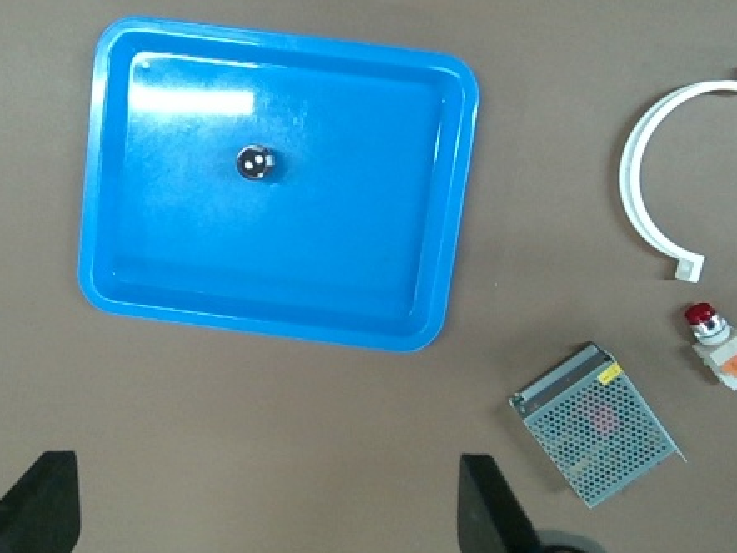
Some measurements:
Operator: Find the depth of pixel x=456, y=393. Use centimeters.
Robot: Around 63.8cm.
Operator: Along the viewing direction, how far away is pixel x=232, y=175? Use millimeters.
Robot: I'd estimate 583mm.
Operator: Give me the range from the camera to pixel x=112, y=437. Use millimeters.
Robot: It's roughly 623mm from the lens.
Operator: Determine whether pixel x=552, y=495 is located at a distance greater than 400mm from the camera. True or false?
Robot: True
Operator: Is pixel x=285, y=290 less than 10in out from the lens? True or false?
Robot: False
